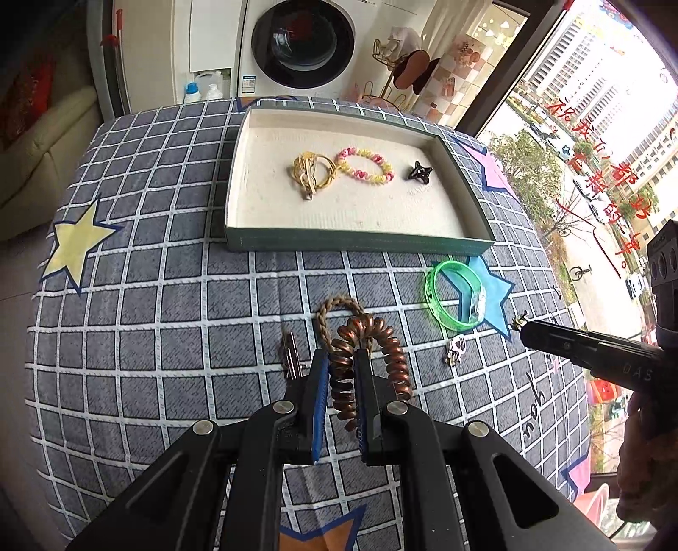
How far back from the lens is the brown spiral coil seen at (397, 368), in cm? 11.9 cm
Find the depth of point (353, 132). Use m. 0.333 m
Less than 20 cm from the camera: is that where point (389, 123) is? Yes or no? no
